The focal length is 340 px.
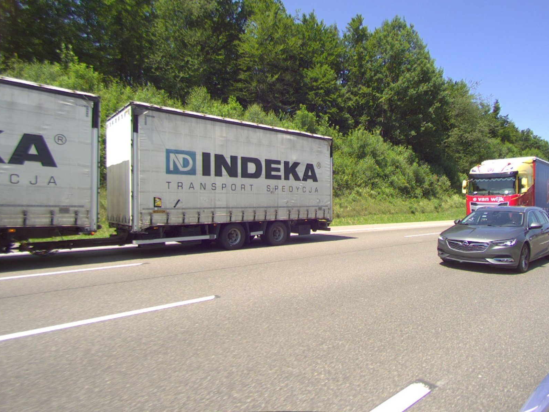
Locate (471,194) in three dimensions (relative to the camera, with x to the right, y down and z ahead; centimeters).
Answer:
(1049, -59, 1768)

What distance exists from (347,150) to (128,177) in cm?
3066

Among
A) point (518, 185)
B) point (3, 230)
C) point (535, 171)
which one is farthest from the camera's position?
point (535, 171)

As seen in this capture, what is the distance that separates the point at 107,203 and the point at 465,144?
59680 millimetres

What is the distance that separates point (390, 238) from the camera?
47.4 feet

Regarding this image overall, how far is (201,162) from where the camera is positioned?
10108 mm

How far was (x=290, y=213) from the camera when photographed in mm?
12355

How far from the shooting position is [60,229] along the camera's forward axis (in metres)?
8.71

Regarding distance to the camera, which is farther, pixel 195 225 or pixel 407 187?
pixel 407 187

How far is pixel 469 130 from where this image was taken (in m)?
62.5

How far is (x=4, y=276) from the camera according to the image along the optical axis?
22.5 ft

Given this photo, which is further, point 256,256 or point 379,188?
point 379,188

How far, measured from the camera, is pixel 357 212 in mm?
29675

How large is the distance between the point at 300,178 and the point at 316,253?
3529 millimetres

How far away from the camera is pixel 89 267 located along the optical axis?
306 inches

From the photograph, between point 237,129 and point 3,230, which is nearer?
point 3,230

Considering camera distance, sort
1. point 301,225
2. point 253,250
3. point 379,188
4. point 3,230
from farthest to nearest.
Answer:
point 379,188
point 301,225
point 253,250
point 3,230

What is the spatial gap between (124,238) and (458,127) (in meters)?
58.2

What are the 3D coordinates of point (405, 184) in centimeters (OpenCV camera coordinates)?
(1483, -236, 3789)

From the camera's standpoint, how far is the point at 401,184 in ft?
122

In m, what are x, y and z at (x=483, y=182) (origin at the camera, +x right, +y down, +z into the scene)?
(11.68, -1.27, 18.58)

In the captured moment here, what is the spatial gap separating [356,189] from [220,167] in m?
24.6

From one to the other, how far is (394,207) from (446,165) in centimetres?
1979
